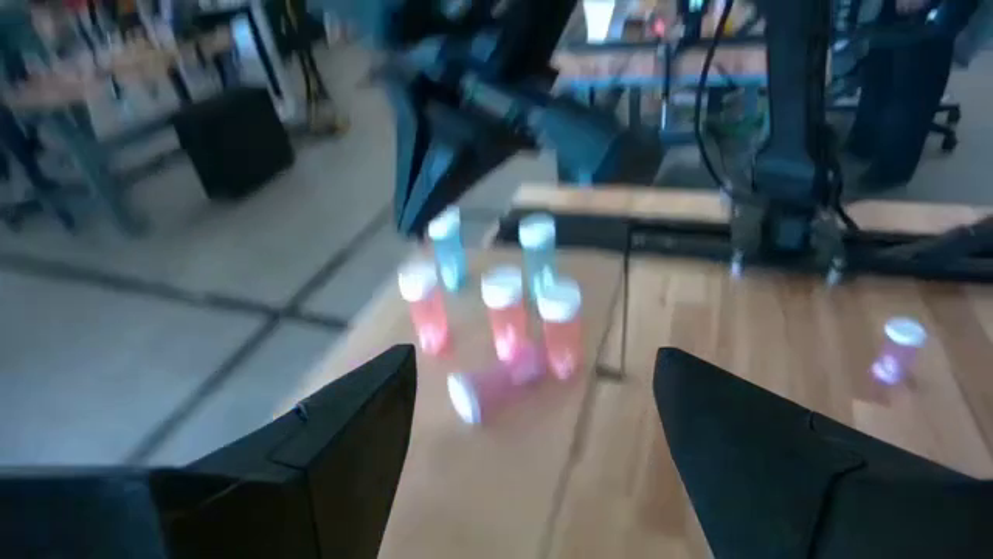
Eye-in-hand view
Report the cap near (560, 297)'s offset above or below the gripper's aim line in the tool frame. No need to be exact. Go 6 cm down.
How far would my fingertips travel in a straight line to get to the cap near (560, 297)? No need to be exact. I estimate 20 cm.
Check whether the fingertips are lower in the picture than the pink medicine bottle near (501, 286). Yes.
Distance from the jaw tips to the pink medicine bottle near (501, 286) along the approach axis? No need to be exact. 21 cm.
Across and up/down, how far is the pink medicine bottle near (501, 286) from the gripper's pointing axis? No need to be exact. It's 1 cm left and 6 cm down.
